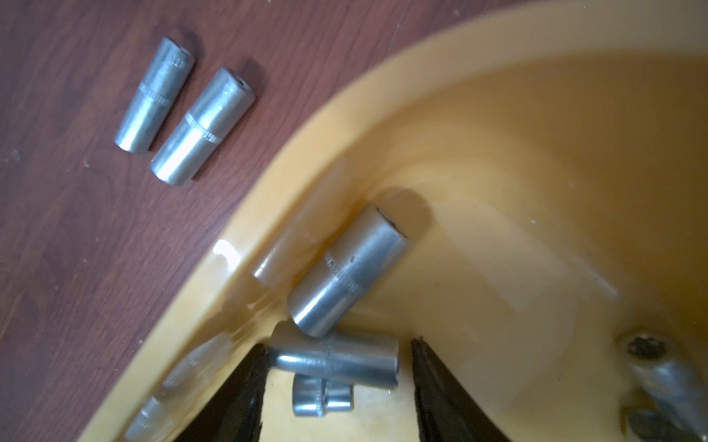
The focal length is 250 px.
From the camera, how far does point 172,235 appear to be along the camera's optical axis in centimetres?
11.1

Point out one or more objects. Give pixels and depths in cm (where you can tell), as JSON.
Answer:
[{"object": "storage box", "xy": [344, 115]}, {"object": "socket", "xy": [333, 364], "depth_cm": 8.9}]

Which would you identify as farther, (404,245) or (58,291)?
(58,291)

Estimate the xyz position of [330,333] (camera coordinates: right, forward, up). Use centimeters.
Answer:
(-0.5, 9.3, -4.0)

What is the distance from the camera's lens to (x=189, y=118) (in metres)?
0.09

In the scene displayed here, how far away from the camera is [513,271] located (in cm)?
8.8

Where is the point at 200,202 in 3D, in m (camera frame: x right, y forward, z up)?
(-0.062, 0.107, 0.006)

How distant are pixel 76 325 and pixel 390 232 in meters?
0.17

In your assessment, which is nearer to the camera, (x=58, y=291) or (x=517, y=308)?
(x=517, y=308)

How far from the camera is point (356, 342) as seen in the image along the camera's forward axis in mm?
90

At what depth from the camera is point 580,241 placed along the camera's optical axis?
0.274ft

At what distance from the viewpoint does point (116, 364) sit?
12.7 cm

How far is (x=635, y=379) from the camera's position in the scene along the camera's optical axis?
84mm

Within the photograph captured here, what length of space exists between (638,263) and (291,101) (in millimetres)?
130

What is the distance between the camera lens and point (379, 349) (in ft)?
0.29

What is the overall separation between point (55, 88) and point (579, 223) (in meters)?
0.22

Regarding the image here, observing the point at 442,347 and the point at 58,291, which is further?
the point at 58,291

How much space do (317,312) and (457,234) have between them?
0.184 feet
